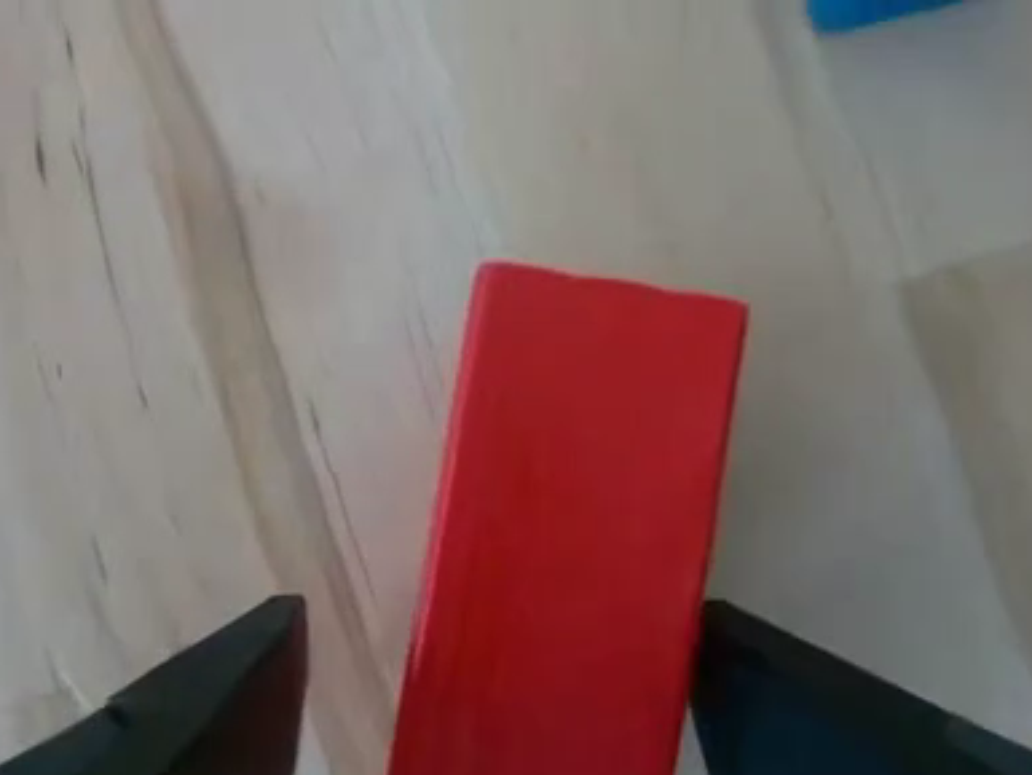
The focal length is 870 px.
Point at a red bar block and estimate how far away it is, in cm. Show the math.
Position in the image: (596, 384)
Opposite edges: (434, 544), (700, 591)
Size in pixels = √((700 − 434)² + (591 − 544)²) = 270 px
Physical size ≈ 2.8 cm
Distance = focal length × physical size / size in pixels = 870 × 2.8 / 270 = 9.0 cm
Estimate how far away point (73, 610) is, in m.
0.119
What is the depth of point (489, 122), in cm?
12.1
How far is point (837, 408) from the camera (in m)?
0.117
